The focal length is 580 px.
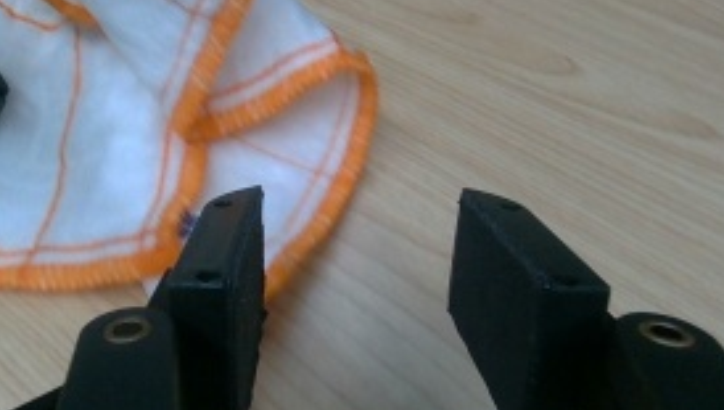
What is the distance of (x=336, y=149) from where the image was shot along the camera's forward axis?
0.571 ft

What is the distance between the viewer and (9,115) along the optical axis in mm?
161

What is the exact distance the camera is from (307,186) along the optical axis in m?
0.17

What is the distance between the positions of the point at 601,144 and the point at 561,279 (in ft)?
0.44

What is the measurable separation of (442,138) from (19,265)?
0.433 feet

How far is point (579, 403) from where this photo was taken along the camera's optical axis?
78 millimetres

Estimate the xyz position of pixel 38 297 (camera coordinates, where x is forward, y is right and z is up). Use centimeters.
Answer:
(14.6, -8.7, -2.5)

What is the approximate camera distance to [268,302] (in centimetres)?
15.3

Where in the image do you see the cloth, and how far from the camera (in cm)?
(101, 144), 15.6 cm

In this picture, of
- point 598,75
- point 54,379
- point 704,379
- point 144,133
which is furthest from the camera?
point 598,75

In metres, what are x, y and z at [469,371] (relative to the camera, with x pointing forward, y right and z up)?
(0.148, 0.027, -0.042)

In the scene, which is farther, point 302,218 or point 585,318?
point 302,218

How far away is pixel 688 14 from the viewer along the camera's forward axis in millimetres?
242

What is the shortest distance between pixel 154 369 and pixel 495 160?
148mm

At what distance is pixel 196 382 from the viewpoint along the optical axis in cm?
7.2

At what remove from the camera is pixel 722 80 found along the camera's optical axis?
221 millimetres

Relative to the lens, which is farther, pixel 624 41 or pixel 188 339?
pixel 624 41

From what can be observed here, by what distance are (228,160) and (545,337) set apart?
0.11m
